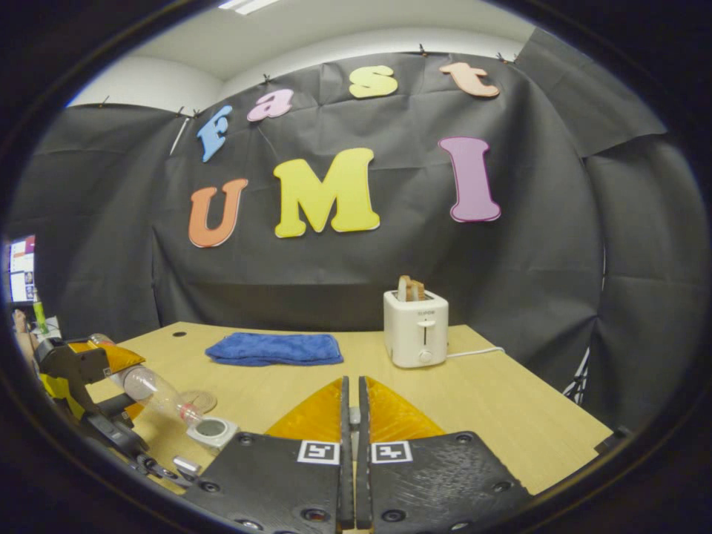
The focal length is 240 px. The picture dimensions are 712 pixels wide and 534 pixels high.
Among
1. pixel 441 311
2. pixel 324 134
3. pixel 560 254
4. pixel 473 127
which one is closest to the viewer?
pixel 441 311

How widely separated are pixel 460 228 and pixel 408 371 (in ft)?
1.50

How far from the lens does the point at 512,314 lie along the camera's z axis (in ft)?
1.96

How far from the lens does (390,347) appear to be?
53.4 centimetres

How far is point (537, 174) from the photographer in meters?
0.53

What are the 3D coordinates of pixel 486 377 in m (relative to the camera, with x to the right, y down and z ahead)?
(0.261, 0.250, 0.378)

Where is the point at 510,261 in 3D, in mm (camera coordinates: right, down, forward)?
(450, -20, 592)

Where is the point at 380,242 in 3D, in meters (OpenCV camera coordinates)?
(0.074, -0.084, 0.705)

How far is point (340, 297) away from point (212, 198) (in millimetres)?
734

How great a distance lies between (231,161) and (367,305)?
90.4 centimetres

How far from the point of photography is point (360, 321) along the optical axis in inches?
29.43

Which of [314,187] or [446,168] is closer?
[446,168]

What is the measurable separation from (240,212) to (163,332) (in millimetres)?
631

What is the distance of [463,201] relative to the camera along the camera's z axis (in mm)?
614

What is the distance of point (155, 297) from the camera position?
830mm

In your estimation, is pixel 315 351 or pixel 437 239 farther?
pixel 437 239

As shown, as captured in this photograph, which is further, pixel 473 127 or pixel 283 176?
pixel 283 176

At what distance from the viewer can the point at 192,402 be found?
11.79 inches

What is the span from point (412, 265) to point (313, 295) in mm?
330

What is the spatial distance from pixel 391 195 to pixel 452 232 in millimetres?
223

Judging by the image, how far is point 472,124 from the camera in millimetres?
594

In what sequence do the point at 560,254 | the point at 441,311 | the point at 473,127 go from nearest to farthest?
the point at 441,311 → the point at 560,254 → the point at 473,127

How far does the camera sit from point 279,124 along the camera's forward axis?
2.653 feet
